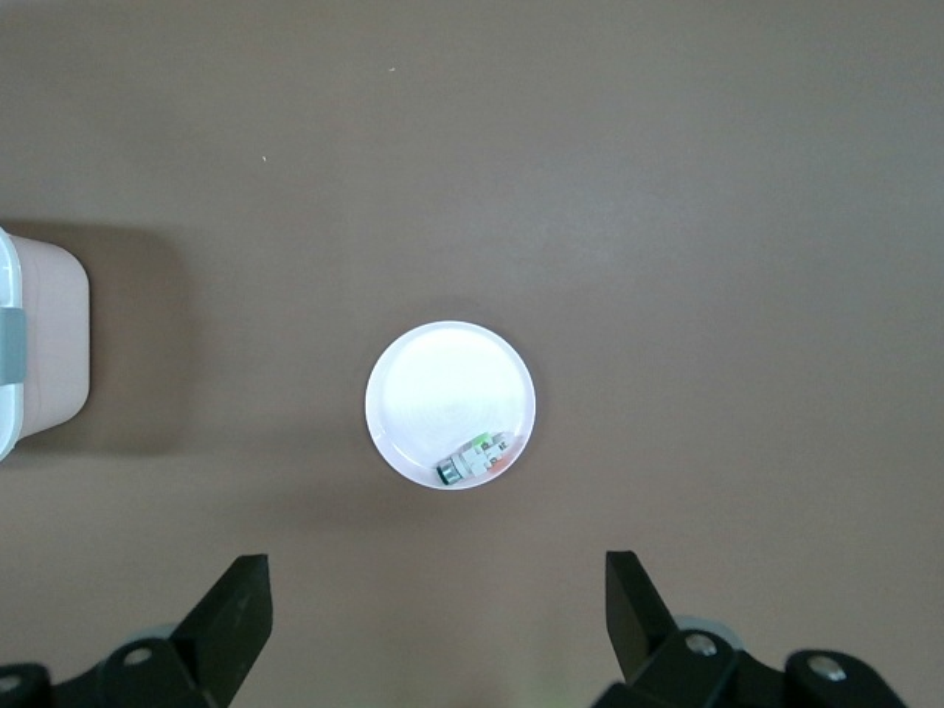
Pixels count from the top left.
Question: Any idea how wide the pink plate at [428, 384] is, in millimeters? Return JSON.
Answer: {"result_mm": 187}

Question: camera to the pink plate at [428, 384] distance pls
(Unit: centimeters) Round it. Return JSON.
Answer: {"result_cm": 63}

